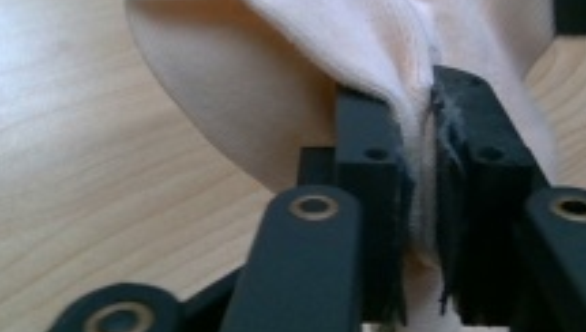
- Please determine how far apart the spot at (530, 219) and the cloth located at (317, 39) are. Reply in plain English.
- Measured point to point, the spot at (530, 219) and the cloth located at (317, 39) are 44 mm apart.
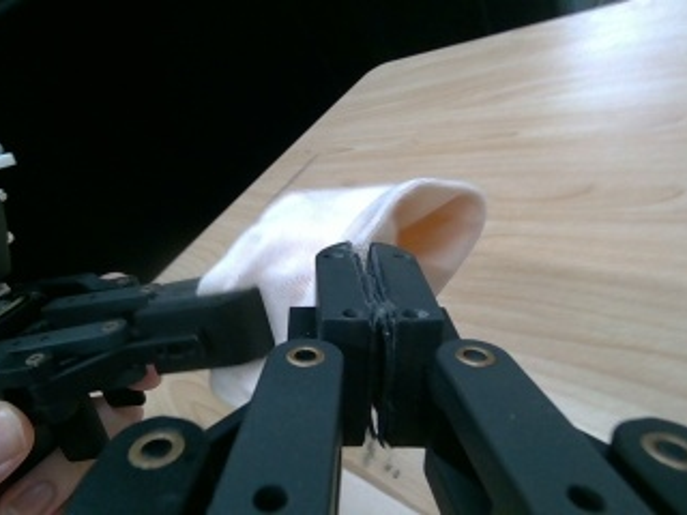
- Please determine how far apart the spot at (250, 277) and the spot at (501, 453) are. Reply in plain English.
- Measured point to point, the spot at (250, 277) and the spot at (501, 453) are 108 mm apart.
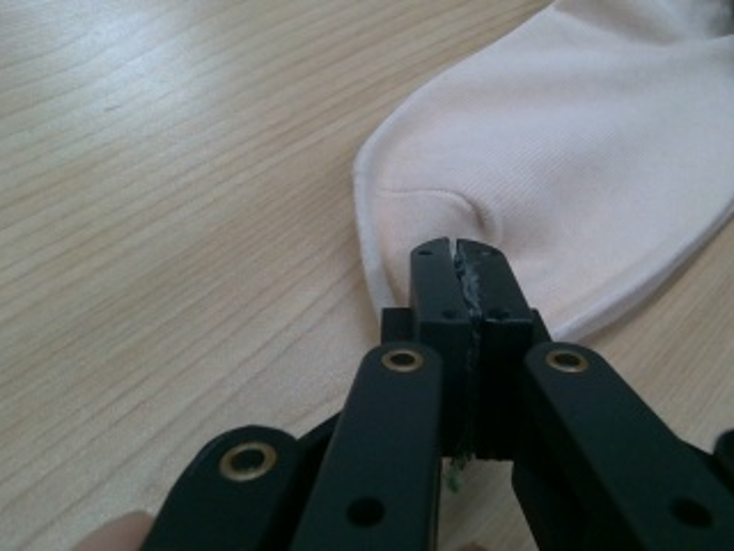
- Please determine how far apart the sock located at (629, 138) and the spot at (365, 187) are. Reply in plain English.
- Measured point to point, the sock located at (629, 138) and the spot at (365, 187) are 76 mm apart.
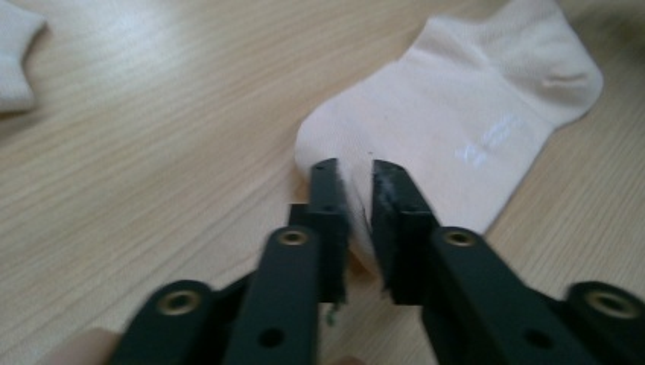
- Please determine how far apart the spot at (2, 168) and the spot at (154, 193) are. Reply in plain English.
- Measured point to point, the spot at (2, 168) and the spot at (154, 193) are 53 mm apart.
